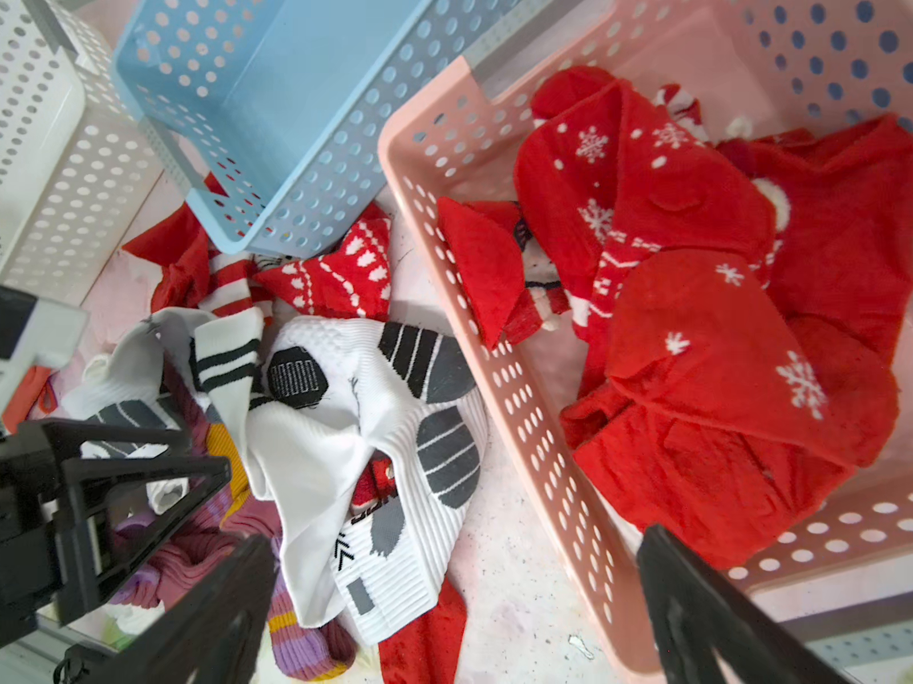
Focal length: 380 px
The blue basket @ <280, 81> lies to the gripper's left.
Relative to where the gripper currently aims, the pink basket @ <820, 65> lies 17 centimeters right and 11 centimeters up.
The along-axis distance from the fingertips to the blue basket @ <280, 81> works out to 33 centimeters.
The axial distance from the jaws to the pink basket @ <820, 65> is 15 centimeters.
For the fingers to point right at the blue basket @ <280, 81>, the wrist-cam view says move up.
